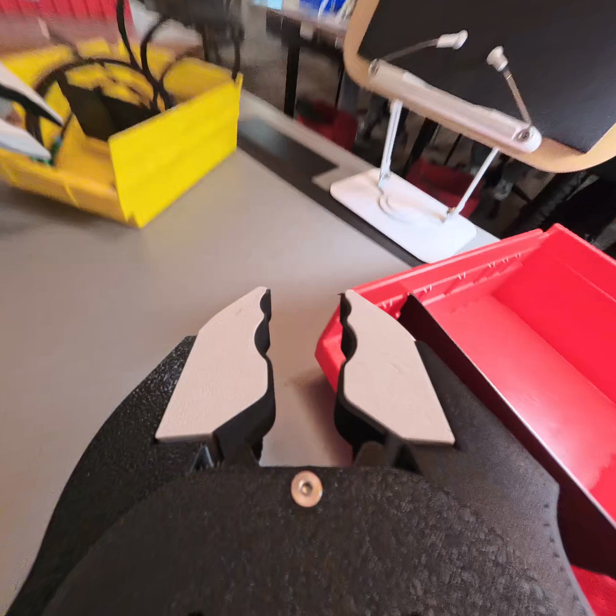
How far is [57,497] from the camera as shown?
0.556ft

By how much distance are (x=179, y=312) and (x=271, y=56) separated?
4893mm

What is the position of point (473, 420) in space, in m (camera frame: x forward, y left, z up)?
(0.067, -0.043, -0.029)

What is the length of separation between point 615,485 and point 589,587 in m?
0.131

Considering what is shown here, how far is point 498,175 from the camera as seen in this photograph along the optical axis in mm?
1909

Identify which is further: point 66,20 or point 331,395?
point 66,20

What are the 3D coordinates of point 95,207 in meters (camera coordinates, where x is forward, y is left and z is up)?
(0.294, 0.242, 0.114)

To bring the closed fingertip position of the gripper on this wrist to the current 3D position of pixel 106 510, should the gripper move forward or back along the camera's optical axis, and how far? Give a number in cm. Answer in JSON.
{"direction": "back", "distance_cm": 9.5}

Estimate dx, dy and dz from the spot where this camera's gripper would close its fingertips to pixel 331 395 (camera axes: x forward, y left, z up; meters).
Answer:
(0.093, -0.022, -0.089)

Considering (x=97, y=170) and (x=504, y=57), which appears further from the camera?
(x=97, y=170)

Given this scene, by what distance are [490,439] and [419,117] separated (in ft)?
13.068

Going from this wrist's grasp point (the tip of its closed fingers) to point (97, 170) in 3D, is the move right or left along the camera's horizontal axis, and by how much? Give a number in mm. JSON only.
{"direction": "left", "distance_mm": 304}

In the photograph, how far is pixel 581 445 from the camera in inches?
9.46

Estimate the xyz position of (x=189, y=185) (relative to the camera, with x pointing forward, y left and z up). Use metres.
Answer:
(0.383, 0.175, 0.181)

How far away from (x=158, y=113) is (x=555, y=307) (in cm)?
55.0

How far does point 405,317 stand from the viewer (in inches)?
8.80

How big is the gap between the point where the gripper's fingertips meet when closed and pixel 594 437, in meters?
0.322

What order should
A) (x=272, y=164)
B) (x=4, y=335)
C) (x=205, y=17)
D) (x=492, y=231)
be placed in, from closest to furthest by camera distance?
1. (x=4, y=335)
2. (x=205, y=17)
3. (x=272, y=164)
4. (x=492, y=231)

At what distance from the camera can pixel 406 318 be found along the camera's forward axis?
223 millimetres

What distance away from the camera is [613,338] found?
0.261 m

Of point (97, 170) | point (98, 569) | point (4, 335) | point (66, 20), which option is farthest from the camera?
point (66, 20)

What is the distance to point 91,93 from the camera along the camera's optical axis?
1.129 ft

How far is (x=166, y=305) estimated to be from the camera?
0.267 m

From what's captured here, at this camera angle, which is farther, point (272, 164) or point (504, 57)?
point (272, 164)

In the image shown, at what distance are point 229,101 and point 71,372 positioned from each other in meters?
0.416

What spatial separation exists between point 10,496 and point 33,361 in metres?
0.099

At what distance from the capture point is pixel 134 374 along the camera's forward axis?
22.2 cm
